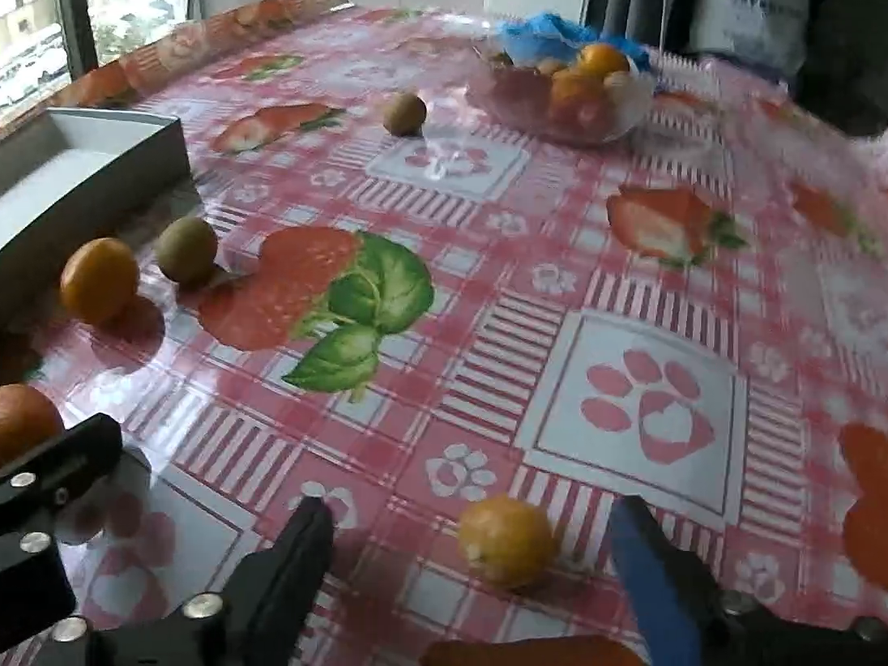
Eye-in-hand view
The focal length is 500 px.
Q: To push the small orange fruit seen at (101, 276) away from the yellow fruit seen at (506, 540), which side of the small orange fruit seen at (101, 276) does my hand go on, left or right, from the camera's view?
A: Right
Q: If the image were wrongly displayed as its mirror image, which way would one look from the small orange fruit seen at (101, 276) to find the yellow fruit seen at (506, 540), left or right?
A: Left
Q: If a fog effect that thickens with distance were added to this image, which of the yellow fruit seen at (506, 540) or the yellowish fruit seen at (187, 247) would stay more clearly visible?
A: The yellow fruit
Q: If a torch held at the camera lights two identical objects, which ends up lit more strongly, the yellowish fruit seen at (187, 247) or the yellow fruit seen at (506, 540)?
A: The yellow fruit
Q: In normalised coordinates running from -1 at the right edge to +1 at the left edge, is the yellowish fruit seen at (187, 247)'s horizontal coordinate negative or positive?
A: Positive
